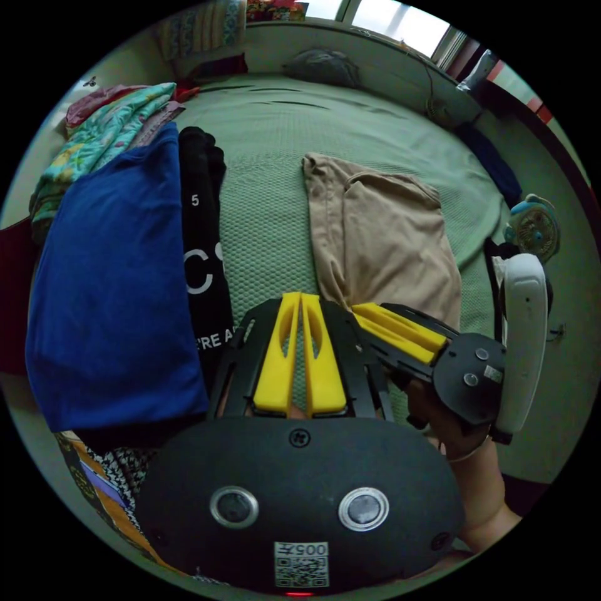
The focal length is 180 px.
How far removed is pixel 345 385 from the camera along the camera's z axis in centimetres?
6.9

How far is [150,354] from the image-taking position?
10.9 centimetres

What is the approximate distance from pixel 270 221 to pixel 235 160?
161mm

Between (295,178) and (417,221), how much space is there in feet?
0.693

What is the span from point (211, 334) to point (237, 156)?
0.996ft

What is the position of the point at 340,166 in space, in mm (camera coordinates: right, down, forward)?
(61, -220, 223)

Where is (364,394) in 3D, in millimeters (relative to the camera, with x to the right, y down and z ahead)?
(26, 37, 65)

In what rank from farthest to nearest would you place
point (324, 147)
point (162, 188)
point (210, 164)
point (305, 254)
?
point (324, 147)
point (305, 254)
point (210, 164)
point (162, 188)

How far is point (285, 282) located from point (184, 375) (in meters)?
0.143

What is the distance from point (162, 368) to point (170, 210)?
0.131 metres

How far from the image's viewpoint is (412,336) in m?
0.132

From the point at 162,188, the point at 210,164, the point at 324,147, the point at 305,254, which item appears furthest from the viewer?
the point at 324,147

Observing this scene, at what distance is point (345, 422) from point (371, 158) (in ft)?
1.413

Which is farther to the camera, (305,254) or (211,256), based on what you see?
(305,254)

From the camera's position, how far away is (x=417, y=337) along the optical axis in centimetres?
12.9

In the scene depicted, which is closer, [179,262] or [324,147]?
[179,262]

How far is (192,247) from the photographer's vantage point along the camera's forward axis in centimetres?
12.6

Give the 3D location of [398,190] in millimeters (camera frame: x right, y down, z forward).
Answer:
(160, -191, 230)

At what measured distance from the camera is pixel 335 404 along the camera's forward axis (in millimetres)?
62

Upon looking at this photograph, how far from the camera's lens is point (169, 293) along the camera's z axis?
4.57 inches

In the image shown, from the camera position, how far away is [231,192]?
0.709ft

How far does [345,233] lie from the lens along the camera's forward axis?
0.715 feet

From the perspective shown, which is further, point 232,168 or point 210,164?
point 232,168
